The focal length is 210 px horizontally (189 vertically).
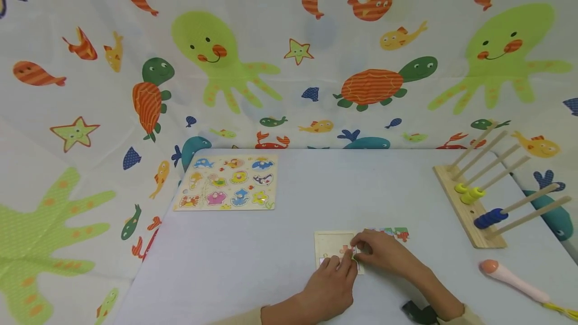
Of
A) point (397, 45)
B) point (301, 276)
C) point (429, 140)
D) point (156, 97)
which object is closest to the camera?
point (397, 45)

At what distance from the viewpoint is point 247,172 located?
26.73 inches

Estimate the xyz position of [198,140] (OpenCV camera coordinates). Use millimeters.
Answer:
(-334, -86, 740)

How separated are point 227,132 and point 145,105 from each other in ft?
0.797

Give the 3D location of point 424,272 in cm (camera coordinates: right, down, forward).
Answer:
(24.3, 22.8, 39.5)

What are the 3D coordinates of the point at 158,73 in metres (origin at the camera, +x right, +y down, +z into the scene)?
(-0.330, -0.242, 0.516)

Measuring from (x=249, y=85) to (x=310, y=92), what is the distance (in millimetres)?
157

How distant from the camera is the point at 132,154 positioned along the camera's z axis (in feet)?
1.458

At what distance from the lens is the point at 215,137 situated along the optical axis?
0.735 metres

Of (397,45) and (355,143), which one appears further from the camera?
(355,143)

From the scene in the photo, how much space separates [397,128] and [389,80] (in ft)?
0.636

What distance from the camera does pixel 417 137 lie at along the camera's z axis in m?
0.672

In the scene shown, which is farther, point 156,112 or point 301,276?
point 156,112

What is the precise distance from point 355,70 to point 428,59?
15.6 cm

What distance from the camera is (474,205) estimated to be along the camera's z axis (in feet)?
1.826

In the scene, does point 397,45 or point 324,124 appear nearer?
point 397,45

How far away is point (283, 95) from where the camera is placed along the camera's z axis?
0.563 metres

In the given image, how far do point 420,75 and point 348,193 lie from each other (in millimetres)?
368

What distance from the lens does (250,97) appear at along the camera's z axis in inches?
22.60

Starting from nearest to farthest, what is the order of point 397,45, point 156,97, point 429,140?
point 397,45, point 156,97, point 429,140

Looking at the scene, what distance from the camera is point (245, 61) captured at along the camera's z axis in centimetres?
49.1

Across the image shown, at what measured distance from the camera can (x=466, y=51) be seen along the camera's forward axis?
44.5 cm

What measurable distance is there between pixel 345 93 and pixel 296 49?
0.550ft
